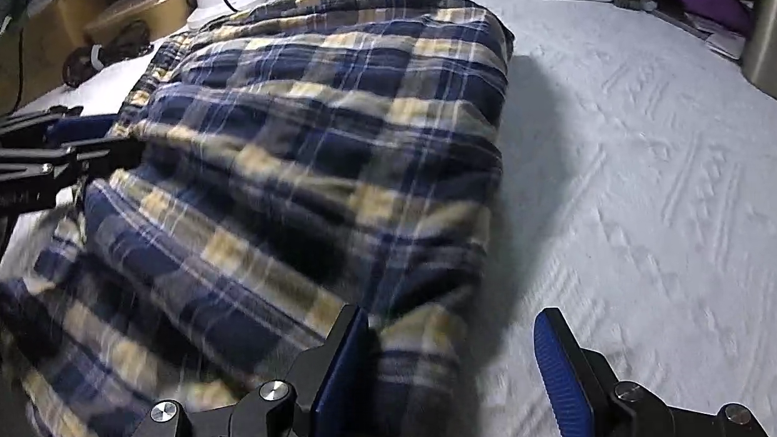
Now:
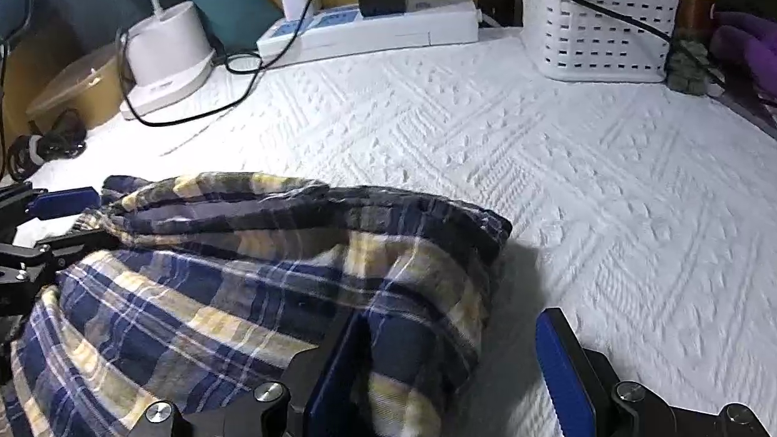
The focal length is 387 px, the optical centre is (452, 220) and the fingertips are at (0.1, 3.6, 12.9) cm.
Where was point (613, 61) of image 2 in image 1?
out of view
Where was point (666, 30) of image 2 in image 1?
out of view
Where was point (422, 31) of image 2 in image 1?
out of view
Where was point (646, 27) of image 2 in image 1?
out of view
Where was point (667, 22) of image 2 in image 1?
out of view
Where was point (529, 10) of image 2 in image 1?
out of view
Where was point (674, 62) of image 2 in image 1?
out of view
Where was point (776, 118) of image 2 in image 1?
[695, 22]
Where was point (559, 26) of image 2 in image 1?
out of view
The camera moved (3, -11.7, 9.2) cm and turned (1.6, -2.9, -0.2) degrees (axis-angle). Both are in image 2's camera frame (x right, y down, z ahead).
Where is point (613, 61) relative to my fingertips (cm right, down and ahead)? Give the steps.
Match in image 1: out of view, so can't triangulate
Depth by eye ≈ 22.8 cm
Right of the camera ≈ 10.9 cm
Down from the camera ≈ -10.7 cm
Offset = (right, down, depth) − fingertips = (10.9, -10.7, 22.8) − (0.1, 3.6, 12.9) = (10.8, -14.3, 9.9) cm
Between the fingers? no
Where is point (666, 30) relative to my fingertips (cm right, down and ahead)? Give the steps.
Match in image 1: out of view, so can't triangulate
Depth by eye ≈ 20.7 cm
Right of the camera ≈ 14.4 cm
Down from the camera ≈ -12.8 cm
Offset = (right, down, depth) − fingertips = (14.4, -12.8, 20.7) − (0.1, 3.6, 12.9) = (14.3, -16.4, 7.8) cm
Between the fingers? no
